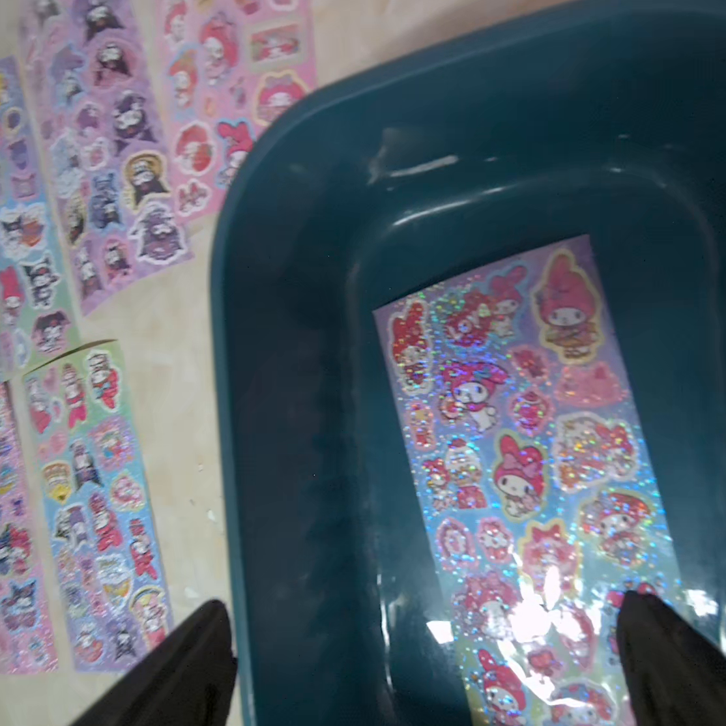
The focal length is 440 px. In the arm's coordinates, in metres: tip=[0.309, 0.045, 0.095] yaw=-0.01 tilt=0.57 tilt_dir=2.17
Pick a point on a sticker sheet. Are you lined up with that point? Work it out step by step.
Sticker sheet: at (524, 436)
Spot straight below the gripper: (498, 516)
Offset right in the picture: about 0.010 m
Offset up in the picture: about 0.028 m
Picture right, in the arm's axes = (cos(yaw), sin(yaw)) = (cos(-0.01), sin(-0.01)) = (1.000, -0.010)
Picture up, in the arm's axes = (-sin(yaw), cos(yaw)) = (0.010, 1.000)
Move = offset right * picture right + offset up * picture up = 0.010 * (1.000, -0.010) + 0.028 * (0.010, 1.000) = (0.010, 0.028) m
Goal = tip + move = (0.309, 0.045) + (0.010, 0.028) = (0.319, 0.073) m
Distance to move = sqrt(0.010^2 + 0.028^2) = 0.030 m
Lined up (within 0.02 m)? 0.030 >= 0.02, so no
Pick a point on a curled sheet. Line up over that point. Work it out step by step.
Curled sheet: at (15, 262)
Spot straight below the gripper: (498, 516)
Offset right in the picture: about -0.292 m
Offset up in the picture: about 0.109 m
Picture right, in the arm's axes = (cos(yaw), sin(yaw)) = (cos(-0.01), sin(-0.01)) = (1.000, -0.010)
Picture up, in the arm's axes = (-sin(yaw), cos(yaw)) = (0.010, 1.000)
Move = offset right * picture right + offset up * picture up = -0.292 * (1.000, -0.010) + 0.109 * (0.010, 1.000) = (-0.291, 0.112) m
Goal = tip + move = (0.309, 0.045) + (-0.291, 0.112) = (0.018, 0.157) m
Distance to move = sqrt((-0.291)^2 + 0.112^2) = 0.312 m
Lined up to begin with (within 0.02 m)? 0.312 >= 0.02, so no
